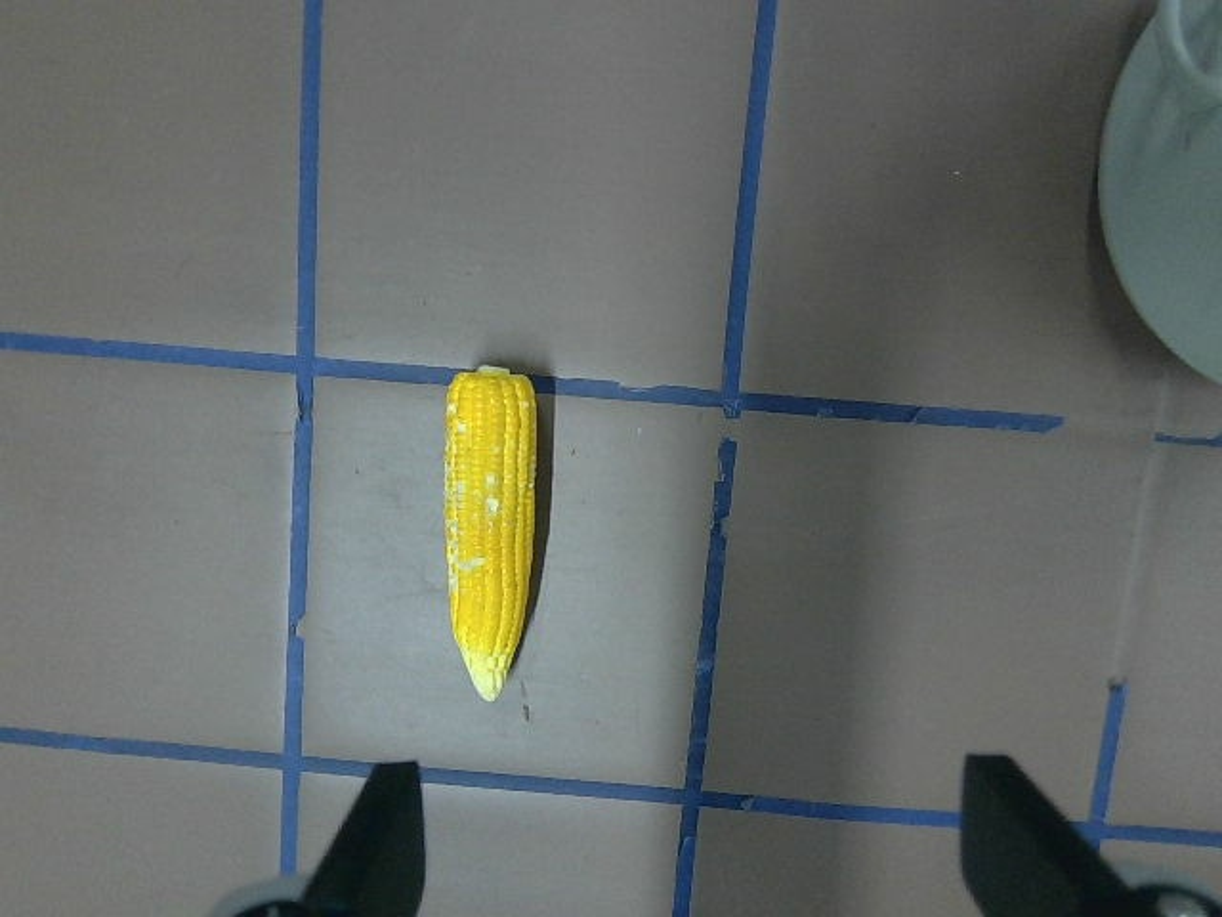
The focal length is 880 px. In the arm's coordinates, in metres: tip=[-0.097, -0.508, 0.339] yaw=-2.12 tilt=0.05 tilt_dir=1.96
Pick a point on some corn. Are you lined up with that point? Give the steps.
Corn: pixel (493, 526)
Spot straight below the gripper: (655, 476)
Error right in the picture ~ -0.088 m
Error up in the picture ~ -0.023 m
Picture right, in the arm's axes = (cos(yaw), sin(yaw)) = (cos(-2.12), sin(-2.12)) = (-0.522, -0.853)
Picture up, in the arm's axes = (-sin(yaw), cos(yaw)) = (0.853, -0.522)
Move = error right * picture right + error up * picture up = -0.088 * (-0.522, -0.853) + (-0.023) * (0.853, -0.522) = (0.026, 0.087) m
Target = tip + move = (-0.097, -0.508) + (0.026, 0.087) = (-0.071, -0.421) m
Length of the move = sqrt(0.026**2 + 0.087**2) = 0.091 m
Lined up (within 0.02 m)? 0.091 >= 0.02, so no
